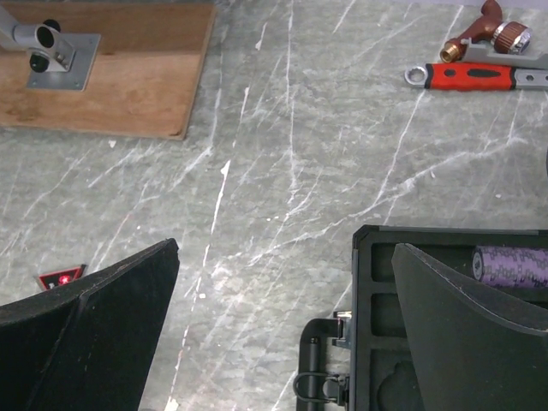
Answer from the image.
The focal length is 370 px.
- How far forward is the black case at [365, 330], measured from the fingertips along where the gripper points? Tell me briefly.
- 58 millimetres ahead.
- Side offset from my fingertips to the black case? Tell me briefly.
- Approximately 71 millimetres to the right.
